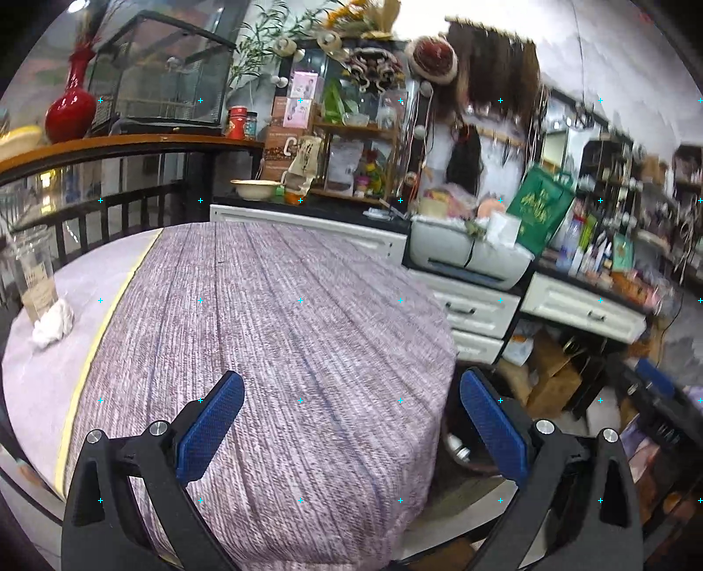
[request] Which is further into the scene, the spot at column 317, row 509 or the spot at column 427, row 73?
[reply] I'd go with the spot at column 427, row 73.
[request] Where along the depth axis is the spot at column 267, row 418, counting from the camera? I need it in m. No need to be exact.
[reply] It's 0.20 metres away.
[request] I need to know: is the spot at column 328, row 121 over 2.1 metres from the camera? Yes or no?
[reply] No.
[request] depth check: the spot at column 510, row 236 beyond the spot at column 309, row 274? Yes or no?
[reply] Yes.
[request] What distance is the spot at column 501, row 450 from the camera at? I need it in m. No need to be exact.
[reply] I'd say 0.07 metres.
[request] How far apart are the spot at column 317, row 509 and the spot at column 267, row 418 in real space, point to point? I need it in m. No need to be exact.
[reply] ~0.09 metres
